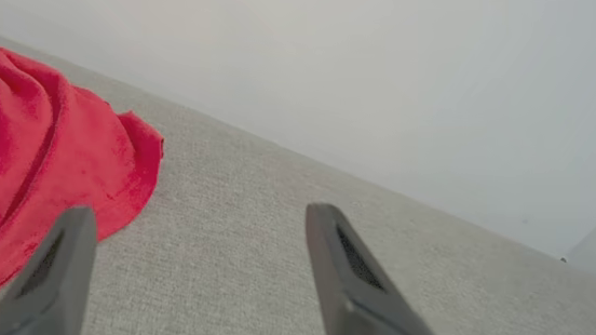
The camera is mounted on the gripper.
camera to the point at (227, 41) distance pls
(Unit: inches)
22.0
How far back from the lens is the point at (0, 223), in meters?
0.204
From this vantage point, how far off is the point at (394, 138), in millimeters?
687
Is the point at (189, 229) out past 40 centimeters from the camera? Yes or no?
No
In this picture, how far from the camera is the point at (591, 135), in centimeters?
75.0
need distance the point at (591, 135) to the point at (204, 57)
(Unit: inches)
20.4
